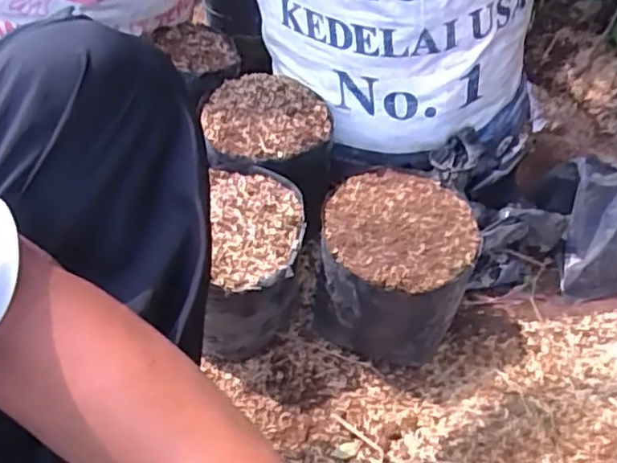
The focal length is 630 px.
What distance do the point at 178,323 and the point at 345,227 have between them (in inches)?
11.29

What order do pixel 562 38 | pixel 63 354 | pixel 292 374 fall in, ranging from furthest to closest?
pixel 562 38 → pixel 292 374 → pixel 63 354

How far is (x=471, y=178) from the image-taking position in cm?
77.2

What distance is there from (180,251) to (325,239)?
0.271 metres

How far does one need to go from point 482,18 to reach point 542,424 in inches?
18.17

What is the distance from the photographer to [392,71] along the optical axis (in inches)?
30.41

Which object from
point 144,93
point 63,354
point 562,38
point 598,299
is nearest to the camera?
point 63,354

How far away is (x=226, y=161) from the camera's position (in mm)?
739

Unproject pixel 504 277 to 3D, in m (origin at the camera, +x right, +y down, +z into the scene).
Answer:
(0.250, 0.059, 0.805)

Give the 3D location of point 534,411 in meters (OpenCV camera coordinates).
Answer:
(0.221, 0.176, 0.616)

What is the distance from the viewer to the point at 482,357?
2.427ft

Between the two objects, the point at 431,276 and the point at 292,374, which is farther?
the point at 292,374

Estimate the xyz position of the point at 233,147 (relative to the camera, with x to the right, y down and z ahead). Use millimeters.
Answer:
(-89, -100, 753)

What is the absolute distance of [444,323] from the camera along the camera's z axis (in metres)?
0.707

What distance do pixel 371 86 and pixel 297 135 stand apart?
116 millimetres

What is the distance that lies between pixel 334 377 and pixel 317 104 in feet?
1.097

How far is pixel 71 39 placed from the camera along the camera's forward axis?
364 millimetres

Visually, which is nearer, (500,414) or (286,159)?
(500,414)

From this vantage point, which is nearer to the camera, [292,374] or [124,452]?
[124,452]

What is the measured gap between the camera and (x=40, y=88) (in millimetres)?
362

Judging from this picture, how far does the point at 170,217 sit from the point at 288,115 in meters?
0.404

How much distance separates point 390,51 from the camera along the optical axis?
75.7cm

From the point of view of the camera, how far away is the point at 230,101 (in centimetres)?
80.2
